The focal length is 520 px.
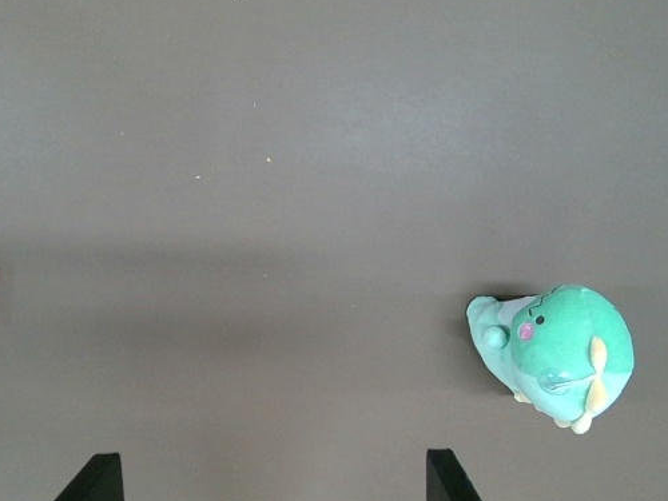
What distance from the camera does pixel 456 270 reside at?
61.5 cm

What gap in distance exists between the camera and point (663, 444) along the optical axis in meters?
0.652

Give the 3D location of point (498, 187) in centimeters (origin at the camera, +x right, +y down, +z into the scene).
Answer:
(18.8, -7.1, 60.3)

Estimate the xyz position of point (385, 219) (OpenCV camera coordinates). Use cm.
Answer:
(5.9, -3.5, 60.4)

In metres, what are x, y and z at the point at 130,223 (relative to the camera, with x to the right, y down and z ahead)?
(-0.239, -0.031, 0.596)

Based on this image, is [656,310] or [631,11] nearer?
[631,11]

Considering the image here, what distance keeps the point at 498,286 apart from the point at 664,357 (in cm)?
22.4

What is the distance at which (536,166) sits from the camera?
601 millimetres

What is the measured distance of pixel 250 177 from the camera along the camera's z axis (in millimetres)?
593

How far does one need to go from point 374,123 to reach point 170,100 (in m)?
0.231

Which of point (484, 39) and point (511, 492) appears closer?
point (484, 39)

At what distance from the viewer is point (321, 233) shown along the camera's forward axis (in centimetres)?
60.4

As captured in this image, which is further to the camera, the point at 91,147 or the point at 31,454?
the point at 31,454

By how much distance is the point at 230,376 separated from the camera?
2.048ft

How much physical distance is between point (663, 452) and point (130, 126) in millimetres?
759

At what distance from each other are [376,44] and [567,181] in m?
0.265

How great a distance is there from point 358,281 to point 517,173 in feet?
0.718

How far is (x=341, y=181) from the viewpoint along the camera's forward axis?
0.597 meters

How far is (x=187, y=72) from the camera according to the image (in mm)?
576

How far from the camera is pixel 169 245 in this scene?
1.971ft

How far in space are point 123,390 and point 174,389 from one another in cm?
6.4
